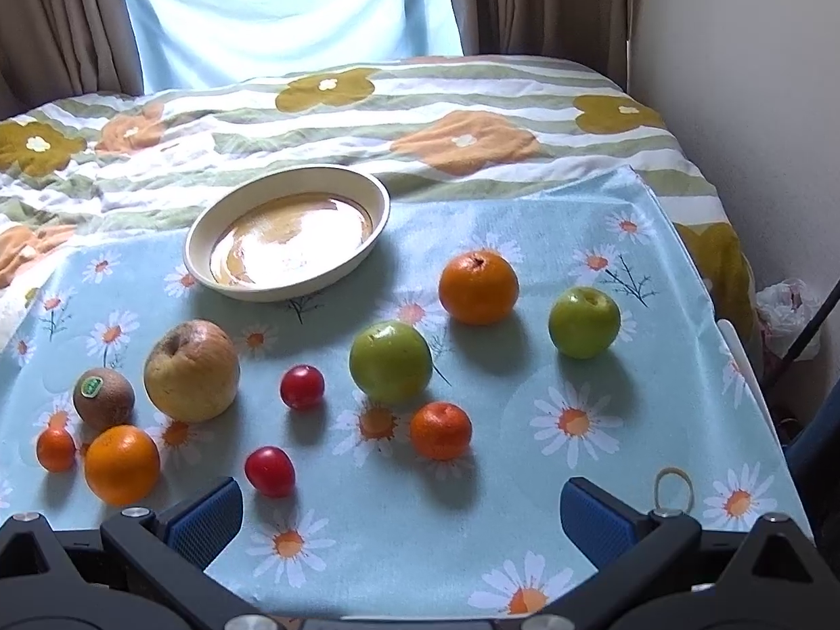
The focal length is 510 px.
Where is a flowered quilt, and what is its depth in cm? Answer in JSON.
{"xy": [31, 188], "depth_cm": 101.3}
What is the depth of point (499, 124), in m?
0.948
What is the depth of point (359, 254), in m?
0.411
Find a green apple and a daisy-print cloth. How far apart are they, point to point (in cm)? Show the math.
Green apple: at (388, 357), depth: about 32.6 cm
Daisy-print cloth: at (381, 531), depth: about 29.7 cm
Offset in the image plane: about 10.6 cm
Depth offset = 32.6 - 29.7 = 2.9 cm
Straight-line distance = sqrt(offset in the image plane^2 + depth offset^2) = sqrt(10.6^2 + 2.9^2) = 11.0 cm
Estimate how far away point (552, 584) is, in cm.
26.0
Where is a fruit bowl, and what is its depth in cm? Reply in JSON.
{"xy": [287, 234], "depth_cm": 48.3}
